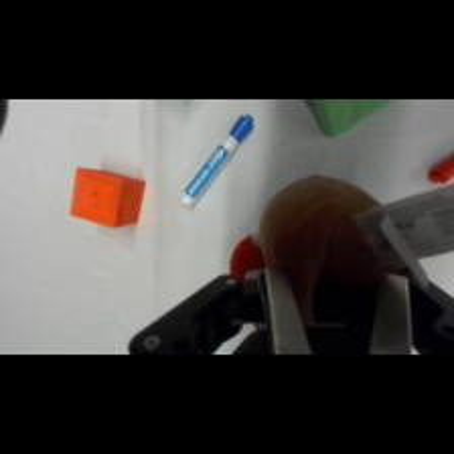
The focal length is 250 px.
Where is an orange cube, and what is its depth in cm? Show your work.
Pixel: (106, 197)
Edge pixels: (101, 223), (111, 174)
Apparent size = sqrt((111 - 101)^2 + (223 - 174)^2) = 50 px
True size: about 5.6 cm
Depth = focal length * true size / apparent size = 250 * 5.6 / 50 = 28.0 cm
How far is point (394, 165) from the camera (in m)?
0.27
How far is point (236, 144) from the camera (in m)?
0.28
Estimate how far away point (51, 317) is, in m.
0.36
